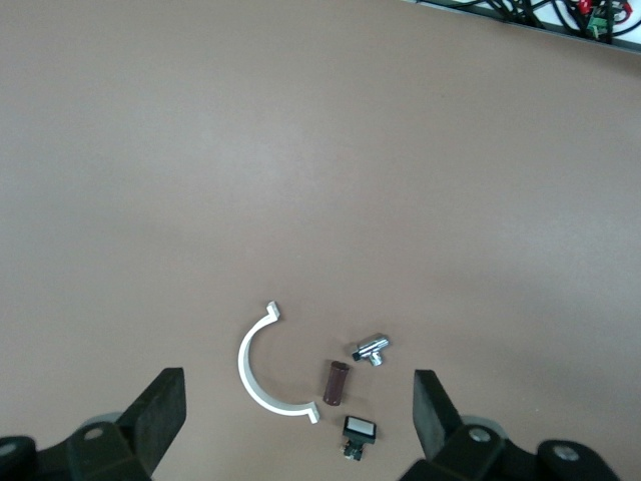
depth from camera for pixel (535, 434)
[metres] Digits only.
0.58
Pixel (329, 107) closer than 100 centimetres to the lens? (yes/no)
yes
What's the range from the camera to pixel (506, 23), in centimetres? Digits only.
55
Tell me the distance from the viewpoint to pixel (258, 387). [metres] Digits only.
0.63
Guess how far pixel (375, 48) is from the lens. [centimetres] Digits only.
57
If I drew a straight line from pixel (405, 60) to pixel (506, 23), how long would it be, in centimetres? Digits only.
15
